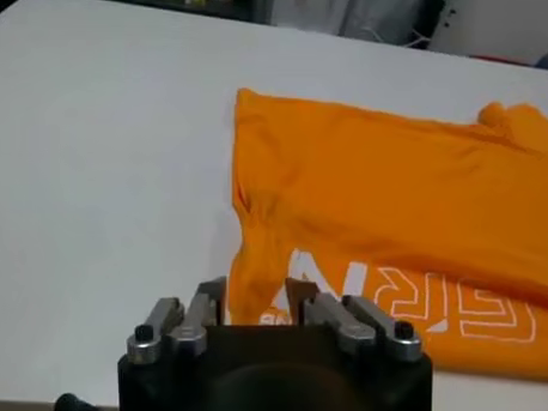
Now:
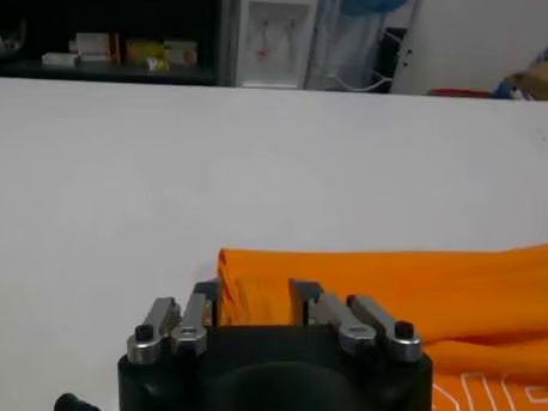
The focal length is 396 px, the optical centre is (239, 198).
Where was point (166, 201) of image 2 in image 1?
[199, 118]
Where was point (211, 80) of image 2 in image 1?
[246, 17]
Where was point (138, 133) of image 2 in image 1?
[177, 57]
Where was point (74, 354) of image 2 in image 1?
[121, 218]
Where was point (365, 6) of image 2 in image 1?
out of view
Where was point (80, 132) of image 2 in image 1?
[126, 50]
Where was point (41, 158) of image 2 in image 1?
[92, 69]
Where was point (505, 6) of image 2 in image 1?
out of view
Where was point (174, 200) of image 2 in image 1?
[205, 118]
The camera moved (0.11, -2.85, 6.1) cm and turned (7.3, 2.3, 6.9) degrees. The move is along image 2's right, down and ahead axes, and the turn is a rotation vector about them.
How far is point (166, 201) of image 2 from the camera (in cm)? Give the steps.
In image 1: (199, 118)
Lens distortion: small
Corrected for the turn = (199, 118) rotated by (-7.3, -2.3, -6.9) degrees = (177, 175)
Shift in y = 175 − 201 = -26 px
Pixels from centre = 175 − 198 = -23 px
Depth = (focal length × move down − pixels from centre × move ahead) / shift = (396 × (-2.85) − (-23) × 6.1) / (-26) = (-1128.6 − (-140.3)) / (-26) = -988.3 / (-26) = 38.0 cm
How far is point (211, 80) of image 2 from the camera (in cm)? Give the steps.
In image 1: (246, 17)
Lens distortion: small
Corrected for the turn = (246, 17) rotated by (-7.3, -2.3, -6.9) degrees = (212, 76)
Shift in y = 76 − 80 = -4 px, too small to triangulate
Depth ≈ 167.2 cm
